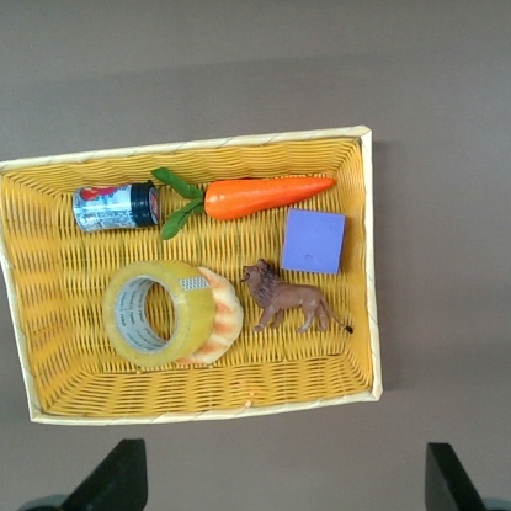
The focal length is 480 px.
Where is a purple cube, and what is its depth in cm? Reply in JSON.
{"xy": [314, 234], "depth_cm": 49.3}
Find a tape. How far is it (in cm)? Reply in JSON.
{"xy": [134, 339], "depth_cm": 51.6}
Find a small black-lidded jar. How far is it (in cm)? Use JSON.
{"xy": [131, 205], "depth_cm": 49.4}
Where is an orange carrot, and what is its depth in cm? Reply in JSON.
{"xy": [229, 198], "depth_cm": 51.0}
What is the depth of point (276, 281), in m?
0.535
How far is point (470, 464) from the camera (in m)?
0.602
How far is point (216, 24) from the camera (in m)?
0.519
